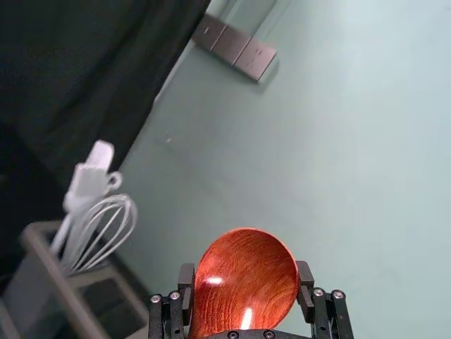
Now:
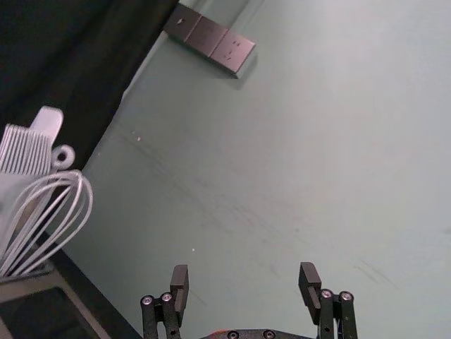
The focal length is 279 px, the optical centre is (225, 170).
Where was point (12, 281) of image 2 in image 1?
[80, 273]
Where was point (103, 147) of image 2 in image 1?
[138, 148]
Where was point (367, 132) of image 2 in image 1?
[384, 137]
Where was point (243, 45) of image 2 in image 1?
[265, 53]
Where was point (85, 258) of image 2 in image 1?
[124, 245]
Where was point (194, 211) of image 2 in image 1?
[219, 207]
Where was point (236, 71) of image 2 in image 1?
[258, 78]
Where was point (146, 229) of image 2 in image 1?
[176, 222]
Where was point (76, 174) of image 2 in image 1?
[124, 197]
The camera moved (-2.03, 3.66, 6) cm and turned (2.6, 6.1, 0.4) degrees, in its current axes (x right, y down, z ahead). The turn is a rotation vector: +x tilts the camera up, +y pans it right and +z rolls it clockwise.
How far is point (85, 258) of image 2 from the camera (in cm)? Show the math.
Match in image 1: (124, 245)
Lens distortion: small
Without the rotation = (124, 245) rotated by (-2.6, -6.1, -0.4) degrees = (88, 263)
Disparity in y = 263 − 258 = 5 px, too small to triangulate
Depth by eye ≈ 81.8 cm
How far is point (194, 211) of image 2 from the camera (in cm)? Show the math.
Match in image 1: (219, 207)
Lens distortion: small
Without the rotation = (219, 207) rotated by (-2.6, -6.1, -0.4) degrees = (189, 220)
Disparity in y = 220 − 211 = 9 px, too small to triangulate
Depth by eye ≈ 73.5 cm
